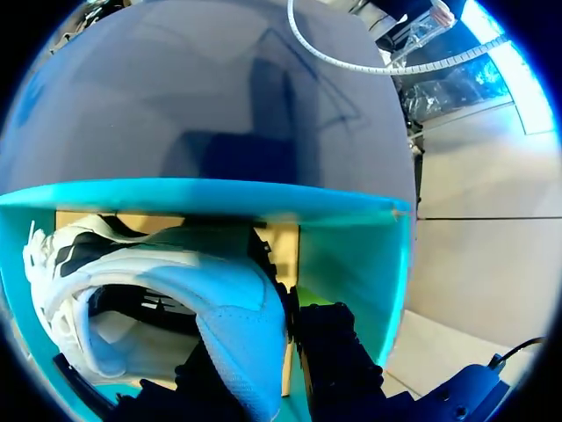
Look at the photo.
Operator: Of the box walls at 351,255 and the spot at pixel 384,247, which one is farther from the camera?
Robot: The box walls at 351,255.
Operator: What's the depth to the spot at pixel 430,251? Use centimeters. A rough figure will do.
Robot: Roughly 98 centimeters.
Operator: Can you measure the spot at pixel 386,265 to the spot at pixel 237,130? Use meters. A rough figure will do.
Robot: Roughly 0.19 meters.
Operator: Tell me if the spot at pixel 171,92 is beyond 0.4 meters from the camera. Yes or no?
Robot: No.
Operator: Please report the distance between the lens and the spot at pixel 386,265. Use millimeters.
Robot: Roughly 81 millimeters.
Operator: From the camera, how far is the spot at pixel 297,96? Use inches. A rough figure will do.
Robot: Roughly 8 inches.
